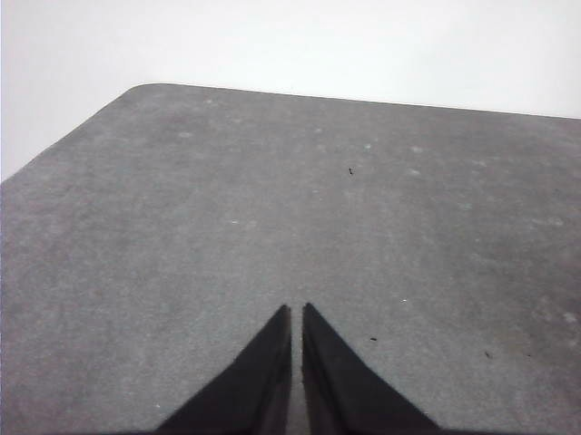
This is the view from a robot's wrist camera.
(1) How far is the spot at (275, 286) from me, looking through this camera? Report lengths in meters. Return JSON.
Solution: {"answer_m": 0.304}
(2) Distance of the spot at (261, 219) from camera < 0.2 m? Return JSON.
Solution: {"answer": false}
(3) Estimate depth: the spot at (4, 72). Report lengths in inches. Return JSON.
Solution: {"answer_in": 26.6}
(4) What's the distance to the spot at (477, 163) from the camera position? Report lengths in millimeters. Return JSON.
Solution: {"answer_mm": 519}
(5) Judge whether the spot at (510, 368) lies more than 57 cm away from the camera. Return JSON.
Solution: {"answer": false}
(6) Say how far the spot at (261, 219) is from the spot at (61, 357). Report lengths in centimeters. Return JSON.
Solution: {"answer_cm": 19.0}
